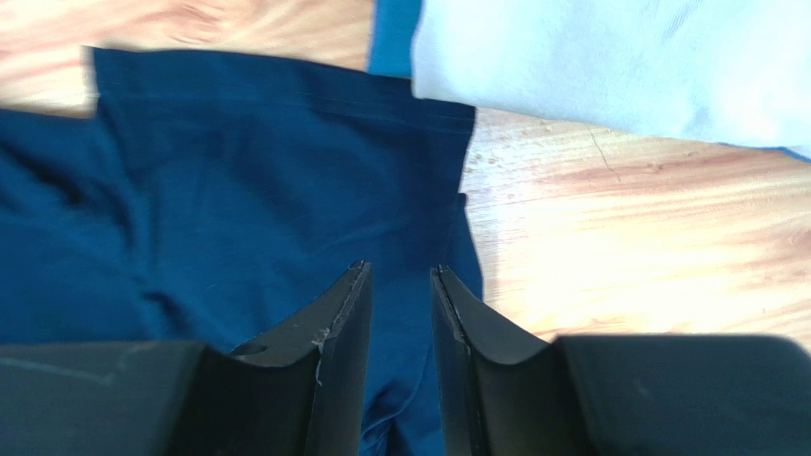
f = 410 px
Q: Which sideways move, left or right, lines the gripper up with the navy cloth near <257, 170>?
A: left
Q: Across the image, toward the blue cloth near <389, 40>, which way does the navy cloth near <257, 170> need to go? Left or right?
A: right
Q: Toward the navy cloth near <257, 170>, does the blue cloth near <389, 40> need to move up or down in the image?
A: down
